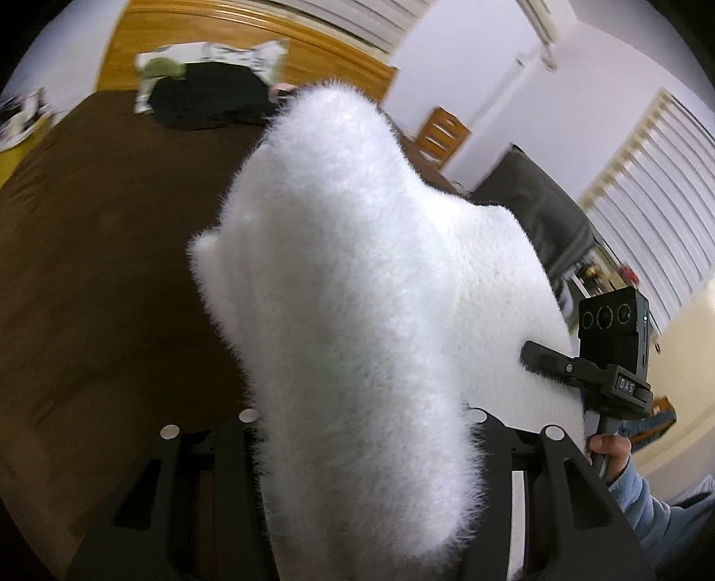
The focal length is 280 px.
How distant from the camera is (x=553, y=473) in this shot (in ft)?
0.161

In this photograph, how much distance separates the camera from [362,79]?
1.088 m

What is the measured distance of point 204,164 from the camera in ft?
1.817

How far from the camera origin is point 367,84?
1119 mm

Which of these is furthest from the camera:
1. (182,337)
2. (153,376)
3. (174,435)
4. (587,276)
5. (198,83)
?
(587,276)

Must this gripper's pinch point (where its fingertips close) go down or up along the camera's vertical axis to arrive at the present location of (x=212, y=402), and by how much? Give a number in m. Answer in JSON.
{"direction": "down", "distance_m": 0.087}

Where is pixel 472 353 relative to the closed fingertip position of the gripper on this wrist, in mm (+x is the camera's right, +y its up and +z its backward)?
(63, 3, -11)

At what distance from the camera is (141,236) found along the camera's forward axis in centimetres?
34.7

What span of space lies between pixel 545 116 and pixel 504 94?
0.353 metres

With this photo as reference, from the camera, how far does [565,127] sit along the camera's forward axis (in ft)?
4.193

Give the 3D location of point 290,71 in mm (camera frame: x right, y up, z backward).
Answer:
(-308, 1015, -913)

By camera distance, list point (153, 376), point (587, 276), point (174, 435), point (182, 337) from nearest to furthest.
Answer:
point (174, 435)
point (153, 376)
point (182, 337)
point (587, 276)

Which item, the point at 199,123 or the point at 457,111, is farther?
the point at 457,111

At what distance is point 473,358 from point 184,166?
0.693 m

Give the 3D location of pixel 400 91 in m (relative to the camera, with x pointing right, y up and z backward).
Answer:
(0.242, 1.182, -1.263)

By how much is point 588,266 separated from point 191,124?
1.956 metres

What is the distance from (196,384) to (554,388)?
1.132ft

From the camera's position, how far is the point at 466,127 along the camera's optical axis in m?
1.674

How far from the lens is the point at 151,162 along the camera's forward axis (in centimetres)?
45.6

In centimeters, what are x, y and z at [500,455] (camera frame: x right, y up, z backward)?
(4.0, -4.4, -6.1)

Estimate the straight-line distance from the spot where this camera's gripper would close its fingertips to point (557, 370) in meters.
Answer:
0.124

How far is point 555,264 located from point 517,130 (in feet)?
5.144

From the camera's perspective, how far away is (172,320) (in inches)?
11.89

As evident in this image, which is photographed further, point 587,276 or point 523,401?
point 587,276

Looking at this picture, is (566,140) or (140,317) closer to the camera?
(140,317)

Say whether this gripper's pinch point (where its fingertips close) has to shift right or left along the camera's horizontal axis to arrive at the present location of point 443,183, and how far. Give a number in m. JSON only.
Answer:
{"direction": "right", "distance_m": 0.244}

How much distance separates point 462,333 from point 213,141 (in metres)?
0.831
